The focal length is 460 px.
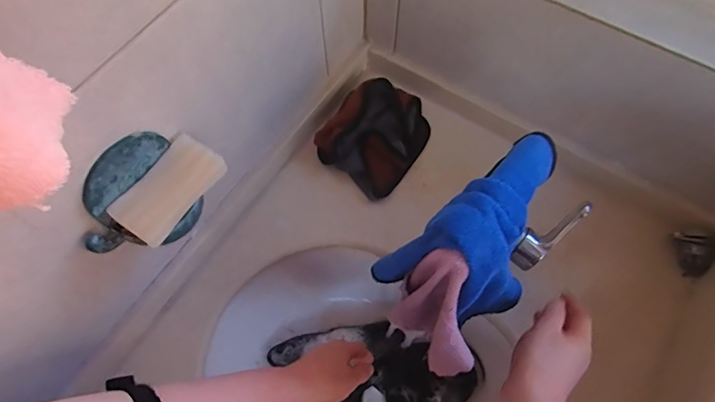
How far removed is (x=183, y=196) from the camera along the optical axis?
1.357 feet

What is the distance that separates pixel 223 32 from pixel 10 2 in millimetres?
187

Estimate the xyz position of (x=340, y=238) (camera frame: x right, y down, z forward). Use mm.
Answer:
(-23, 50, 623)

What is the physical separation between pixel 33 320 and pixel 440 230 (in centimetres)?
37.2

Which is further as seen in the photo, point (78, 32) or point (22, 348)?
point (22, 348)

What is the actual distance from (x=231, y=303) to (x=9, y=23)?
0.407 m

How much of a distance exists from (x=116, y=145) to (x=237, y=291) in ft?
0.905

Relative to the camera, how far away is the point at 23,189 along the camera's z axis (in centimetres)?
19.7

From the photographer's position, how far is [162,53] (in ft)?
1.228

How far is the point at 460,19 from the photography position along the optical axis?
55.1 centimetres

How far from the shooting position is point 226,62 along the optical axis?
455mm

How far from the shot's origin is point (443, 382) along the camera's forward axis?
0.657 metres

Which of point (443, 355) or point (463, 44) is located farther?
point (463, 44)

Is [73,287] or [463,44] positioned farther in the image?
[463,44]

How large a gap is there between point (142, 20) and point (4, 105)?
0.190m

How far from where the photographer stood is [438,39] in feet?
1.957

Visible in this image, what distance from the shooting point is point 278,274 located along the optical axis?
62.7cm

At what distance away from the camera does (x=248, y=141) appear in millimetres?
558

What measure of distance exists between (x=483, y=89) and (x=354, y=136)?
0.192 meters

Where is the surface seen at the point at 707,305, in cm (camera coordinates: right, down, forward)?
(40.4, 12.1, 53.1)

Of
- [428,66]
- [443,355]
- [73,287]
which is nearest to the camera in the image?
[443,355]

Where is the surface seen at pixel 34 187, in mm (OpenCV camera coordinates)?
(-140, -6, 199)

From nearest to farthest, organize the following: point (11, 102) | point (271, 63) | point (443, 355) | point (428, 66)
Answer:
point (11, 102) < point (443, 355) < point (271, 63) < point (428, 66)
